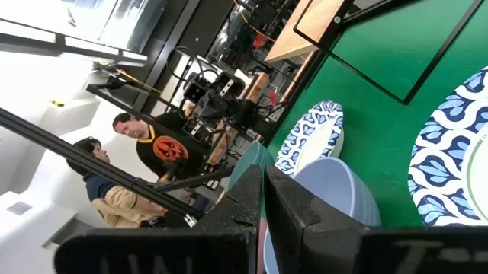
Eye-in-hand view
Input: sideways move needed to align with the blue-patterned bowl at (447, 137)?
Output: Compared with the fingertips, the blue-patterned bowl at (447, 137) sits off to the side by 164 mm to the right.
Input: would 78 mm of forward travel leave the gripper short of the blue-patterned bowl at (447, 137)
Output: Yes
